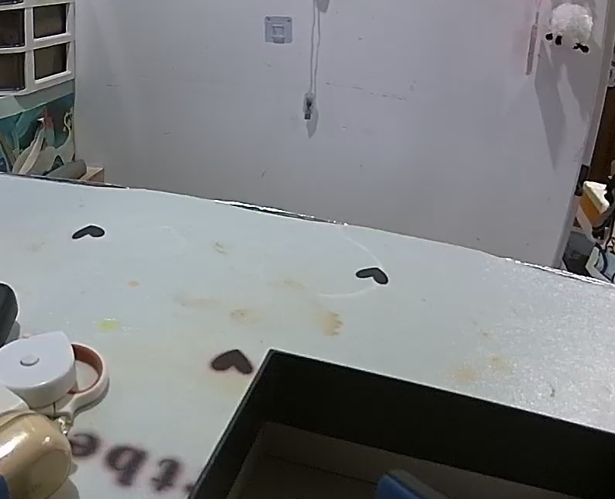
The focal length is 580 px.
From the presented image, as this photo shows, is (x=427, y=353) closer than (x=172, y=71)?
Yes

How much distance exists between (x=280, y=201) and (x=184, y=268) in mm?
816

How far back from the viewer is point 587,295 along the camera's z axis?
0.511m

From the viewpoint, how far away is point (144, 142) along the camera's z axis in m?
1.265

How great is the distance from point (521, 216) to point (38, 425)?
113.4cm

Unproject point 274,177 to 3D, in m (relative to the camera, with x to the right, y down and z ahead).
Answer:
(-0.068, -0.157, 1.247)

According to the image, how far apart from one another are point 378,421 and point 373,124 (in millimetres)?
972

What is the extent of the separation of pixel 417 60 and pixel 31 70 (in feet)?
2.514

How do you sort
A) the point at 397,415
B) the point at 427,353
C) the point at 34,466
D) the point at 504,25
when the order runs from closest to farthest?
1. the point at 34,466
2. the point at 397,415
3. the point at 427,353
4. the point at 504,25

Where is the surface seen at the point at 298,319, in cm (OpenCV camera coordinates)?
(-0.6, 5.0, 41.4)

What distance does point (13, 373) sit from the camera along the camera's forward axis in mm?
284

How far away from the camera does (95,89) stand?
1230mm

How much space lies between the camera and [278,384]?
0.877 ft

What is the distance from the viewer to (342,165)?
3.981 ft

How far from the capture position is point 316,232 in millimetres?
550

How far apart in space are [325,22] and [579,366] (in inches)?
35.17

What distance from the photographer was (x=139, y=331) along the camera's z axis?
37.7 cm

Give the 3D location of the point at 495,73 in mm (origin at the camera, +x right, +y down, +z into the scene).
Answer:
(385, -357, 1079)

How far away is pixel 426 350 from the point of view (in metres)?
0.400

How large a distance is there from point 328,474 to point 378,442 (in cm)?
3.3

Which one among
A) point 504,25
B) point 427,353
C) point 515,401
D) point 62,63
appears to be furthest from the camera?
point 62,63

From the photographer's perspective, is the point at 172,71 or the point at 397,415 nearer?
the point at 397,415
